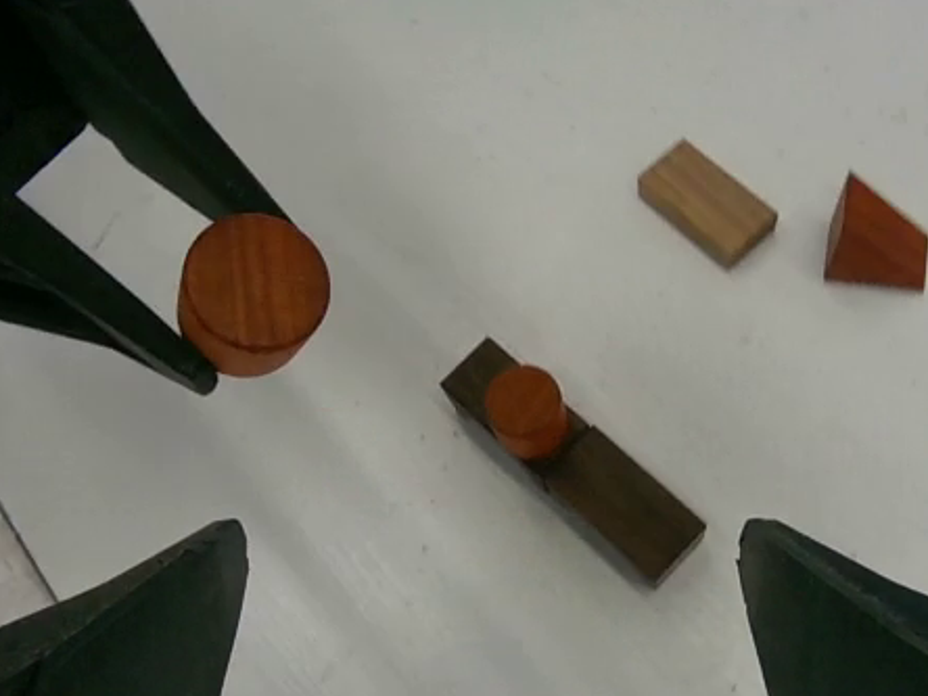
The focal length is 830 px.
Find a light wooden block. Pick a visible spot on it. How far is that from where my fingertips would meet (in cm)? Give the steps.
Where the fingertips would meet: at (498, 519), depth ~ 14.9 cm
Light wooden block: at (701, 199), depth ~ 36.1 cm
Ahead = object depth - fingertip depth = 36.1 - 14.9 = 21.2 cm
Right of the fingertips ~ 8.7 cm
Down from the fingertips ~ -11.5 cm
Straight-line distance = sqrt(ahead**2 + right**2 + down**2) = sqrt(21.2**2 + 8.7**2 + (-11.5)**2) = 25.6 cm
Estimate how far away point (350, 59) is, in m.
0.440
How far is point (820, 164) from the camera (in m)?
0.372
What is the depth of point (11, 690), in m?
0.077
